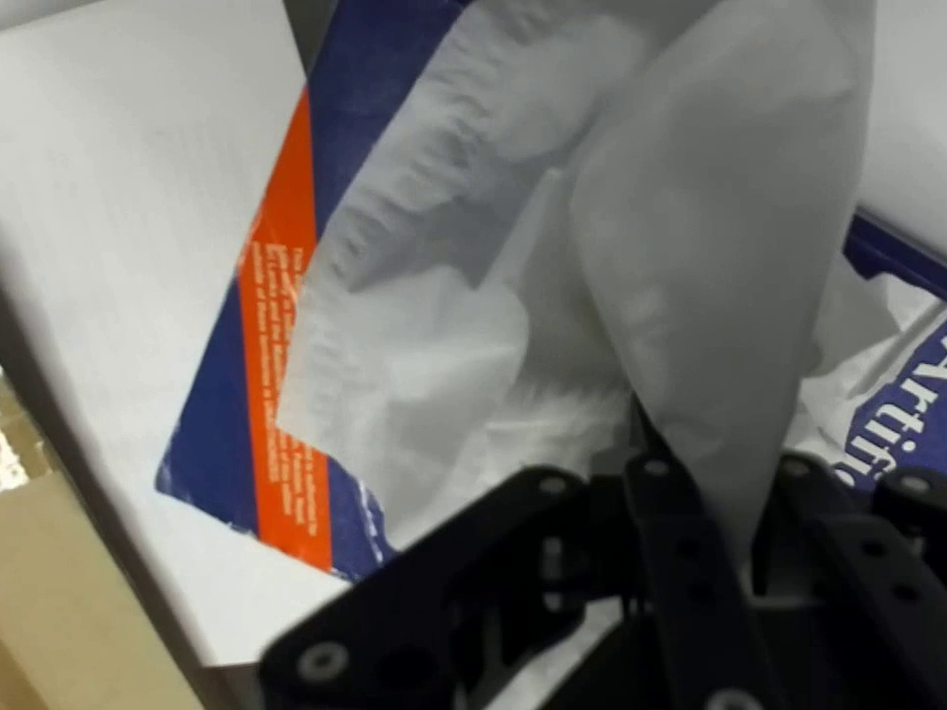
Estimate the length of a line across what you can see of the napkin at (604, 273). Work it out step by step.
Real span ≈ 12.3 cm
Edges: (311, 265), (828, 280)
Apparent span = sqrt((828 - 311)^2 + (280 - 265)^2) = 517 px
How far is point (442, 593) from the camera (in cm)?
9.5
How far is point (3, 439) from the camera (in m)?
0.211
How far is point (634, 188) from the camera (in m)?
0.148
